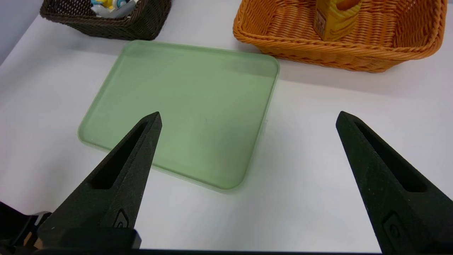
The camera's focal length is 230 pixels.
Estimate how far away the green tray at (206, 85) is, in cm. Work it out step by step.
Actual size: about 27.0 cm
Edge pixels: (157, 167), (197, 46)
Size in pixels = sqrt((197 - 157)^2 + (167 - 46)^2) = 127 px
Distance from the camera = focal length * actual size / size in pixels = 230 * 27.0 / 127 = 48.9 cm
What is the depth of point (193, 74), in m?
0.481
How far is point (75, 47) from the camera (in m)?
0.617
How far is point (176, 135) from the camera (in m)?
0.435
